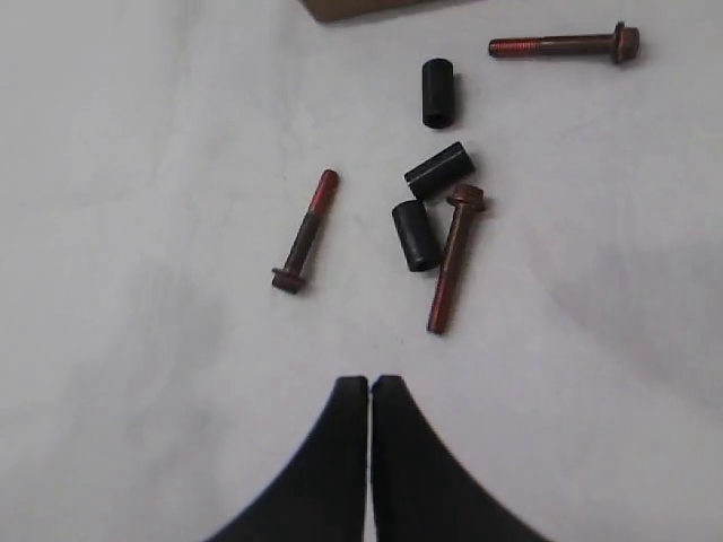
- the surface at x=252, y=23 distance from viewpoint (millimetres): 401
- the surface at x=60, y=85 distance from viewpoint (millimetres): 463
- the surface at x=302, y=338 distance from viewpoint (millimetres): 302
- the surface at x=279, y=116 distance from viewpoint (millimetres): 362
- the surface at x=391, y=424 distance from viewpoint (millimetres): 94
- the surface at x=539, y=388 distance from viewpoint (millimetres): 248
